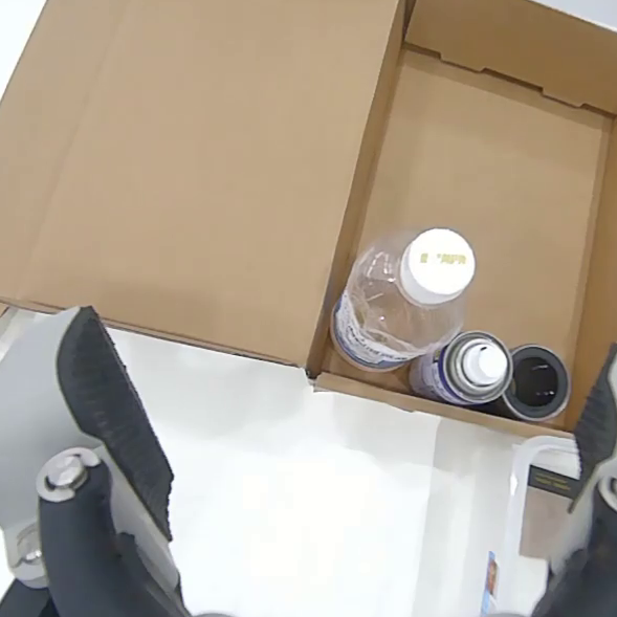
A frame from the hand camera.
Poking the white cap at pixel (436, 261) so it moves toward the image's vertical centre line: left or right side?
right
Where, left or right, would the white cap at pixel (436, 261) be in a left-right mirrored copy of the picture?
left
